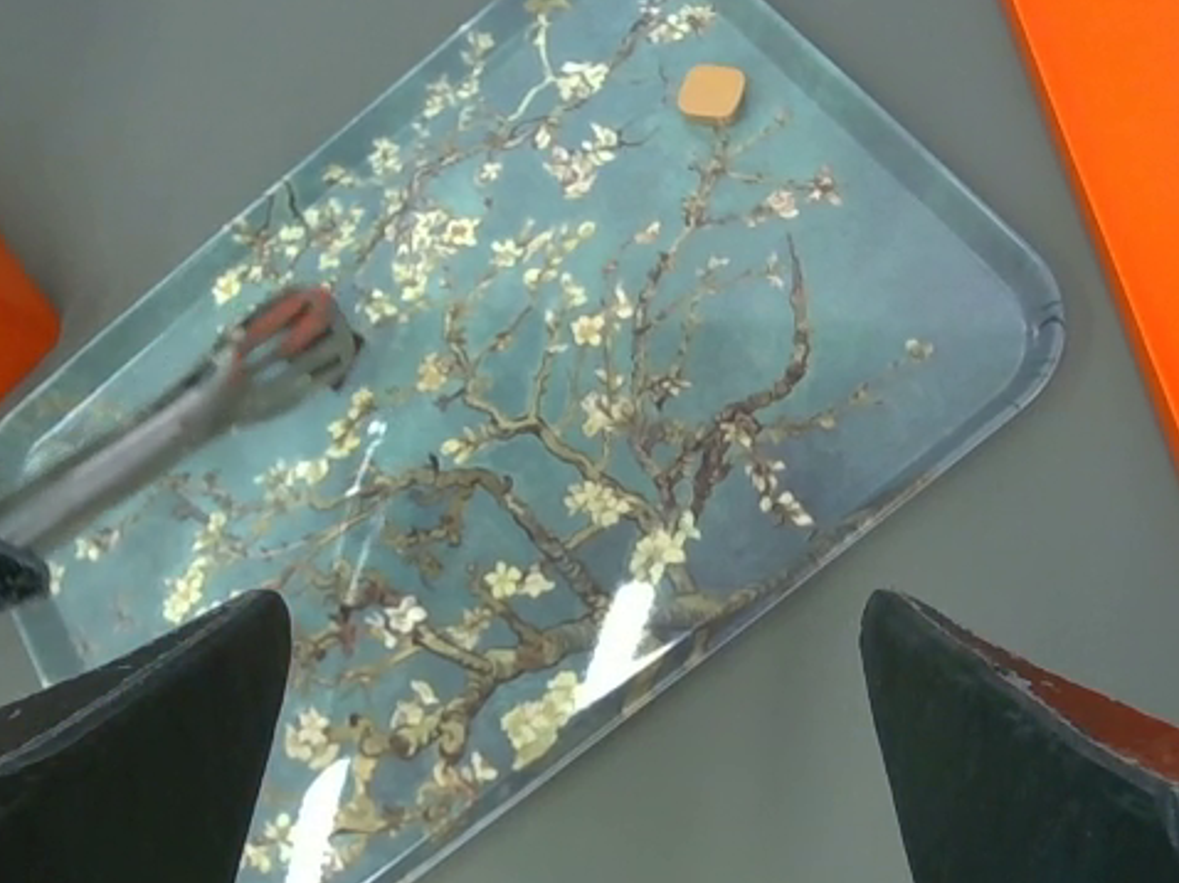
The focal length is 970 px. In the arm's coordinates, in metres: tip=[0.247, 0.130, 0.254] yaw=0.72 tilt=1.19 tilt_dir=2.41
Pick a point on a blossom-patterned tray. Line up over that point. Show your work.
Blossom-patterned tray: pixel (672, 353)
Spot straight below the gripper: (751, 710)
Gap right in the image ≈ -0.026 m
Gap up in the image ≈ 0.146 m
Image right, in the arm's axes = (cos(yaw), sin(yaw)) = (cos(0.72), sin(0.72)) = (0.752, 0.659)
Image up, in the arm's axes = (-sin(yaw), cos(yaw)) = (-0.659, 0.752)
Move = gap right * image right + gap up * image up = -0.026 * (0.752, 0.659) + 0.146 * (-0.659, 0.752) = (-0.116, 0.093) m
New position = tip + move = (0.247, 0.130) + (-0.116, 0.093) = (0.131, 0.223) m
Length of the move = sqrt((-0.116)^2 + 0.093^2) = 0.149 m
Lined up to begin with (within 0.02 m)? 0.149 >= 0.02, so no
